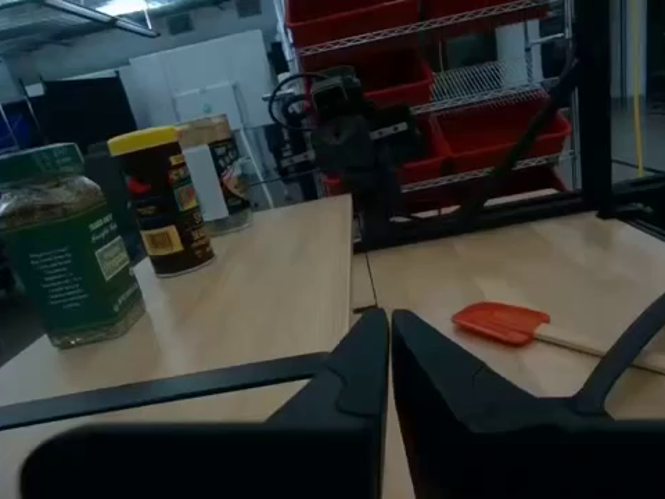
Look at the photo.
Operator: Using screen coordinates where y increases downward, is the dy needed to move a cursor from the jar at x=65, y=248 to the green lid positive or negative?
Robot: negative
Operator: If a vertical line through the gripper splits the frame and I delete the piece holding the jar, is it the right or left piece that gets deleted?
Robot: left
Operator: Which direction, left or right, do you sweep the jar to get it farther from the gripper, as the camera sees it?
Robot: left
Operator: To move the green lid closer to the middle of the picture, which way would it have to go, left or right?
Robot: right
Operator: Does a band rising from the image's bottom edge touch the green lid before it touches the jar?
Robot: no
